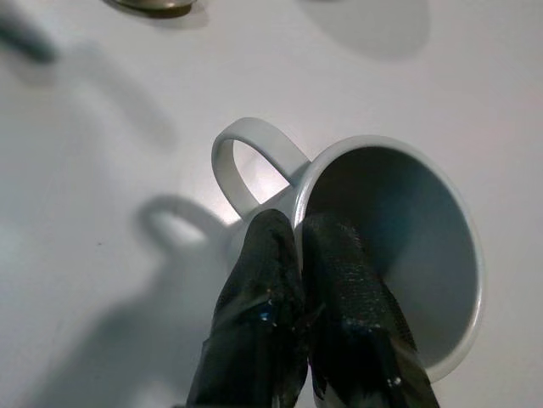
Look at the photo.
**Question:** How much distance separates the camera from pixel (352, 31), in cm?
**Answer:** 25.1

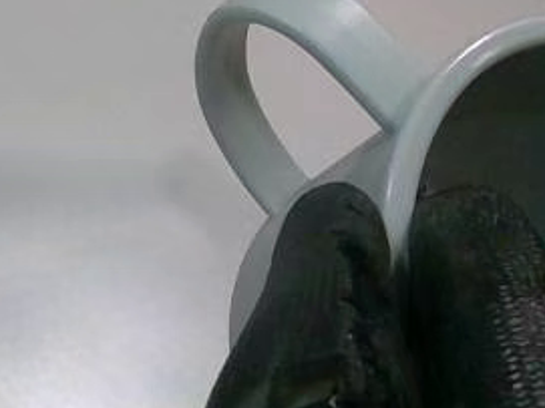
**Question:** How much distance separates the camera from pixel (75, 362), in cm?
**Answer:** 20.8

